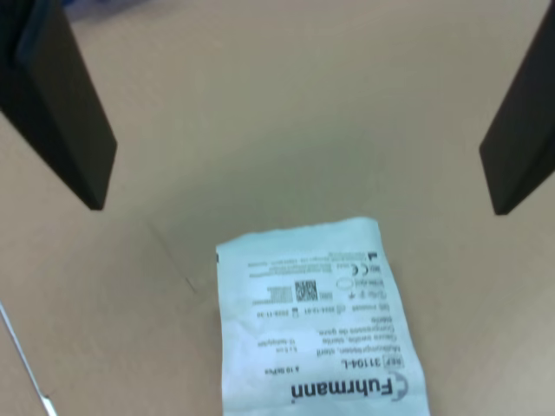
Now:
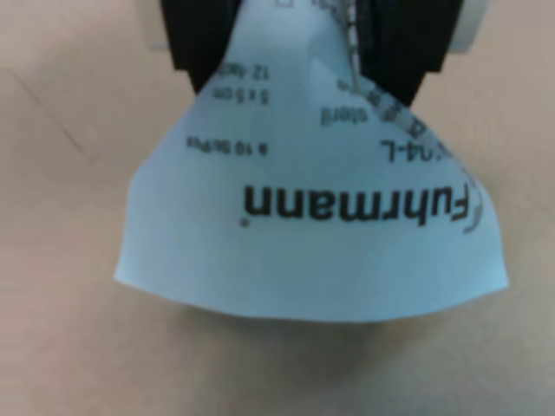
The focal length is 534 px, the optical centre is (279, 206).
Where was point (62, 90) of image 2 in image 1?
[183, 245]
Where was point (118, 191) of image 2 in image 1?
[216, 324]
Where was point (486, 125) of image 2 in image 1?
[456, 304]
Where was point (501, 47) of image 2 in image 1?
[474, 244]
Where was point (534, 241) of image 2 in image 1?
[474, 392]
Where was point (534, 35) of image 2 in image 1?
[498, 237]
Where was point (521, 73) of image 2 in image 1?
[485, 266]
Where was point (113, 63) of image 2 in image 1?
[215, 227]
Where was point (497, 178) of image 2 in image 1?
[457, 345]
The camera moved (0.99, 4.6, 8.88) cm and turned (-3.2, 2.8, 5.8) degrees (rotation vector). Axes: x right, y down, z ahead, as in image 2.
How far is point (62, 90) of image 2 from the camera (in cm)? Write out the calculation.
Match in image 1: (183, 245)
Lens distortion: small
With the camera's turn undone = (183, 245) rotated by (3.2, -2.8, -5.8) degrees = (159, 226)
Disparity in y = 226 − 90 = 136 px
Pixels from centre = 226 − 206 = 20 px
Depth = (focal length × move down − pixels from centre × move ahead) ÷ disparity = (534 × 4.6 − 20 × 8.88) ÷ 136 = (2456.4 − 177.6) ÷ 136 = 2278.8 ÷ 136 = 16.8 cm
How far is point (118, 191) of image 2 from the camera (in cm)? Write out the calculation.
Match in image 1: (216, 324)
Lens distortion: small
With the camera's turn undone = (216, 324) rotated by (3.2, -2.8, -5.8) degrees = (201, 301)
Disparity in y = 301 − 191 = 110 px
Pixels from centre = 301 − 206 = 95 px
Depth = (focal length × move down − pixels from centre × move ahead) ÷ disparity = (534 × 4.6 − 95 × 8.88) ÷ 110 = (2456.4 − 843.6) ÷ 110 = 1612.8 ÷ 110 = 14.7 cm
